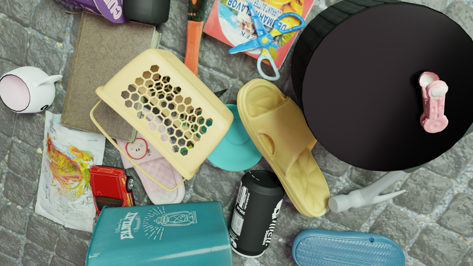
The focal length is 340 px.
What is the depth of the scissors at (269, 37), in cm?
52.7
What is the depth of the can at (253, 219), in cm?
62.4
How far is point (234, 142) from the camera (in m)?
0.585
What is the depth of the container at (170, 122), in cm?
53.3
